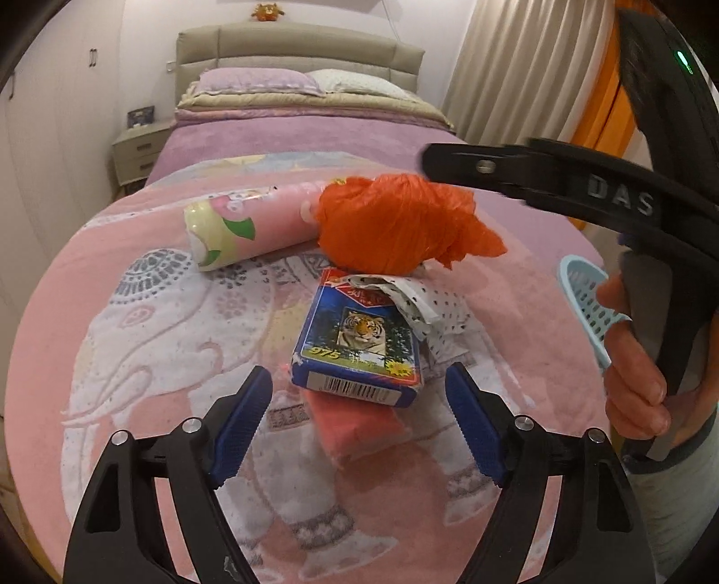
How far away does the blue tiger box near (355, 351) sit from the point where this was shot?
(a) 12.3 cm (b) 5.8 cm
(a)

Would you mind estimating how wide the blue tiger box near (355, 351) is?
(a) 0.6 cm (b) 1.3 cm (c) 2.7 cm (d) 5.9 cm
(d)

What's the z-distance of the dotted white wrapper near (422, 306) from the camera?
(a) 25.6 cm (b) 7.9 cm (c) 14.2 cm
(c)

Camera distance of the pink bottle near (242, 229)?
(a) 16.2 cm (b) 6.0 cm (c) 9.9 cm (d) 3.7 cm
(a)

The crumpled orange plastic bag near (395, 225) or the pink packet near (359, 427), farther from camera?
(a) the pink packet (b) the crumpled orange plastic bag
(b)

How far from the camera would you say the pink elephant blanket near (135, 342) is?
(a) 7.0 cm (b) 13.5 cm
(b)

